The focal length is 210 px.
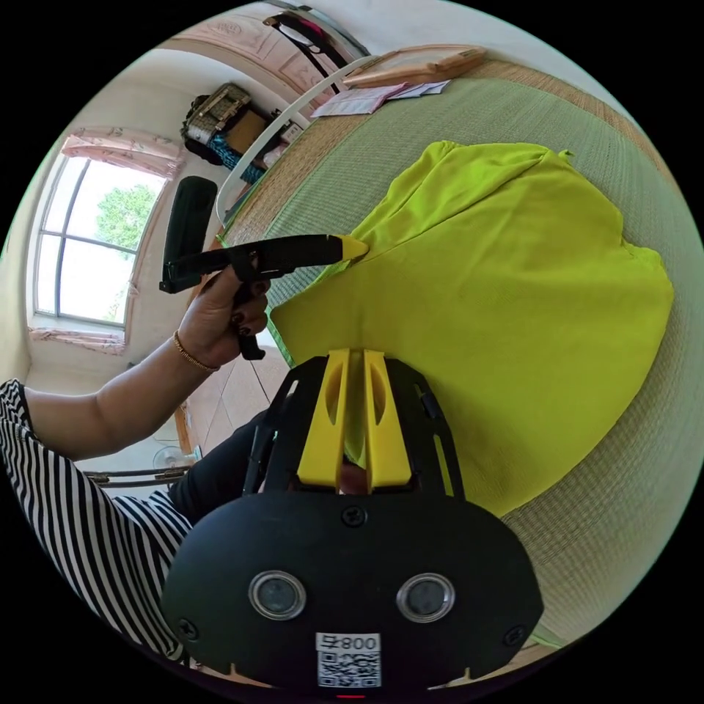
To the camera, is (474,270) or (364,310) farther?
(364,310)

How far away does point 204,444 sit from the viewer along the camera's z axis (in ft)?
6.44

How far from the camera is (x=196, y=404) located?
215.0 centimetres

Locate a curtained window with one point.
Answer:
[81,249]

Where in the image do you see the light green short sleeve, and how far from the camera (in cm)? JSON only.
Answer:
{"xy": [513, 308], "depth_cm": 13.2}

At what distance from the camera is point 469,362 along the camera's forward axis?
0.15 metres

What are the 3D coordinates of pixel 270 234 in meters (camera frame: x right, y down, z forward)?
(-0.192, -0.276, 0.394)

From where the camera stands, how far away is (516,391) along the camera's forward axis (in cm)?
12.4

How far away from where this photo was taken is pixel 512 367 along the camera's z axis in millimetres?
129

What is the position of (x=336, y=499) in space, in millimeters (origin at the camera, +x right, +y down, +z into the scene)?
(-5, 39, 48)

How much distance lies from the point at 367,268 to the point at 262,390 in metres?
1.36

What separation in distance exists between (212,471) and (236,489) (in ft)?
0.26

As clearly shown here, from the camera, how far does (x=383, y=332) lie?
0.19 m

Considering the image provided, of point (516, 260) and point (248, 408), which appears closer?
point (516, 260)

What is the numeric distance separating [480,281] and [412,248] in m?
0.07

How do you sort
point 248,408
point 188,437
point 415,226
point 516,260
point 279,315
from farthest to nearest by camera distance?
1. point 188,437
2. point 248,408
3. point 279,315
4. point 415,226
5. point 516,260

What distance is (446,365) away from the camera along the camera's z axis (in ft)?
0.52

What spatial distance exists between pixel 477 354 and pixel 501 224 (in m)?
0.12

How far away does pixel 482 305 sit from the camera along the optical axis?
0.474 feet
